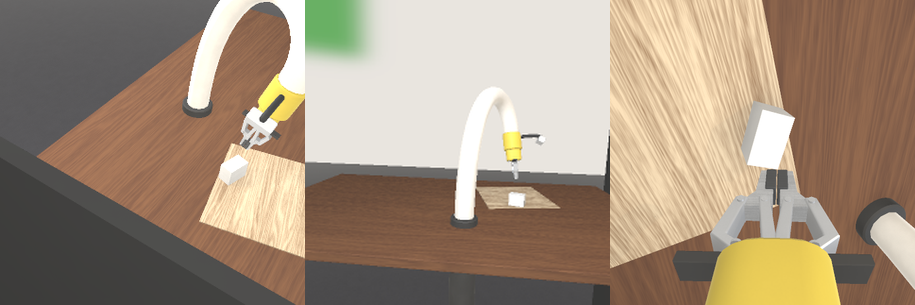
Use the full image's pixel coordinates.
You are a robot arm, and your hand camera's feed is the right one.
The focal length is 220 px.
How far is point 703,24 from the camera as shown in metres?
0.208

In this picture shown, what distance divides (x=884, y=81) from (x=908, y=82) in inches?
1.59

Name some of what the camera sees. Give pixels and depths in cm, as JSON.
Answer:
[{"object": "block", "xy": [766, 135], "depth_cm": 21.6}]

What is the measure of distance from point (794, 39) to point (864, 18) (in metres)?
0.088

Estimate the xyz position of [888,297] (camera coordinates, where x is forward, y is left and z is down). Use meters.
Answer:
(0.513, -0.312, 0.359)

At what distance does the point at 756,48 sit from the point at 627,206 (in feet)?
0.746

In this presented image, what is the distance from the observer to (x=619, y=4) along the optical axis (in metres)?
0.191

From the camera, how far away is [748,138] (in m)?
0.240

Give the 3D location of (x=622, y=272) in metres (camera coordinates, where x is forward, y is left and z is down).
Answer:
(0.302, 0.182, 0.157)

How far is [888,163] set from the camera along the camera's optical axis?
0.336 meters

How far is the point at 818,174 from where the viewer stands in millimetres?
312

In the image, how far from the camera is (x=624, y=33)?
0.654 feet

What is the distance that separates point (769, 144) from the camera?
221 mm

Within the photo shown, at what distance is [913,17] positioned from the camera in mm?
250

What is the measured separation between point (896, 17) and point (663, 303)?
0.505m
